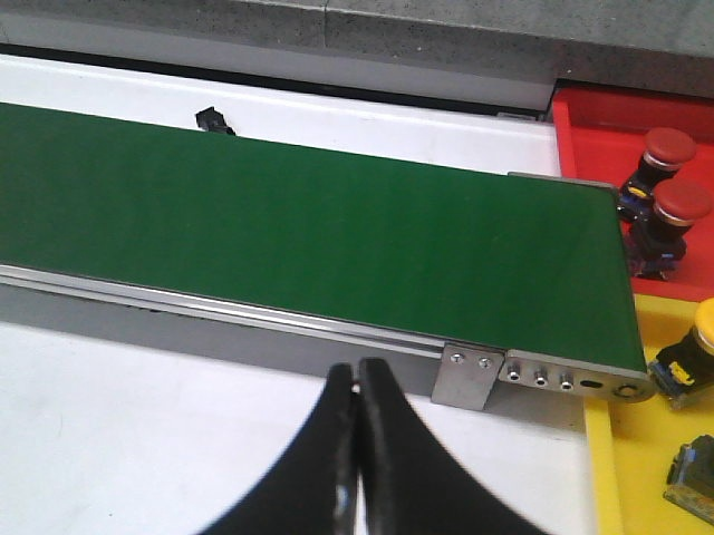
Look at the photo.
the red tray located at 637,123 vs the yellow tray located at 625,446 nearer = yellow tray
the point at 648,208 vs the point at 376,236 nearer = point at 376,236
the point at 463,338 vs the point at 678,338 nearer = point at 463,338
the yellow-capped button located at 694,357 camera depth (cm) = 32
